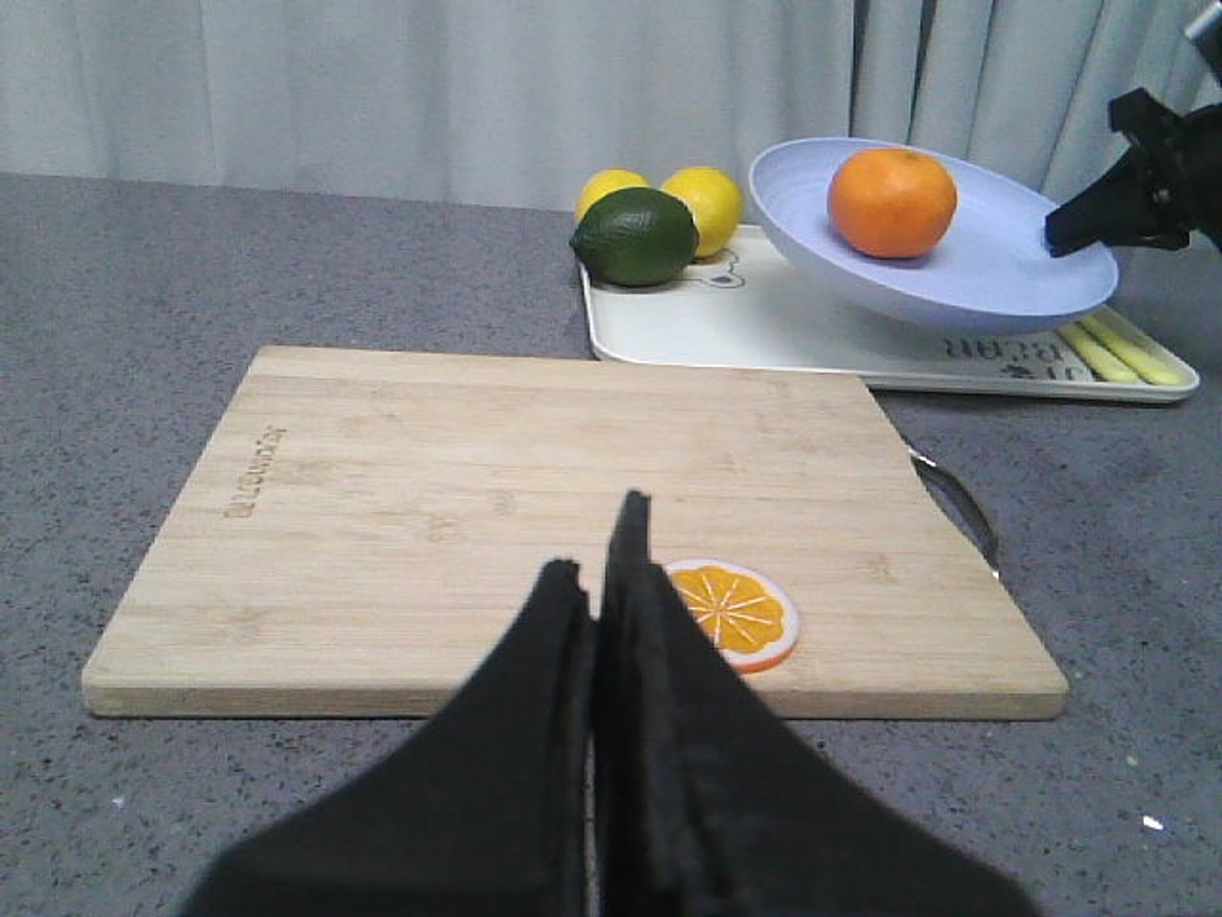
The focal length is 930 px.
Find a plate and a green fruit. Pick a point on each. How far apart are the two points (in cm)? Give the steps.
Plate: at (990, 277), depth ≈ 58.6 cm
Green fruit: at (634, 239), depth ≈ 62.0 cm
Offset in the image plane ≈ 22.2 cm
Depth offset = 62.0 − 58.6 = 3.4 cm
Distance = √(offset in the image plane² + depth offset²) = √(22.2² + 3.4²) = 22.5 cm
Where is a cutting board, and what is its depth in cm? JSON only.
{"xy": [363, 526], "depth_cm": 37.2}
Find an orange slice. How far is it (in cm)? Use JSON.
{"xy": [745, 612], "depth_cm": 34.1}
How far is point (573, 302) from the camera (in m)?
0.635
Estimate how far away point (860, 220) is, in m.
0.560
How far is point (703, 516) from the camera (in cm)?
39.9
